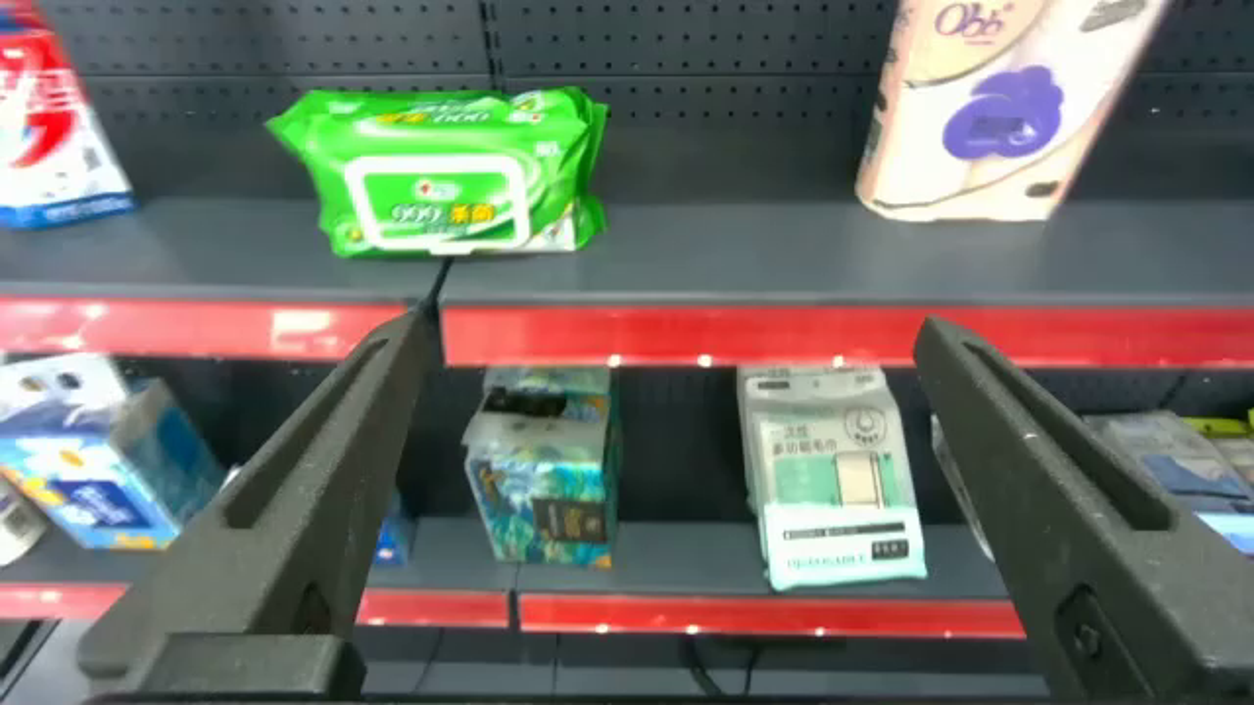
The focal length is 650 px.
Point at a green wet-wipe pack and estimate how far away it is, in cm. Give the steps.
Pixel: (439, 173)
Endpoints: (310, 173), (593, 171)
Apparent span = √((593 - 310)² + (173 - 171)²) = 283 px
Physical span ≈ 19.3 cm
Depth = focal length × physical span / apparent span = 650 × 19.3 / 283 = 44.3 cm
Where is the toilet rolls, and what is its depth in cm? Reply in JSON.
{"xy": [996, 108], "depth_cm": 44.4}
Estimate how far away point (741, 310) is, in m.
0.441
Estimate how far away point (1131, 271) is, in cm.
45.3
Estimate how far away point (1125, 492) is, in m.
0.086
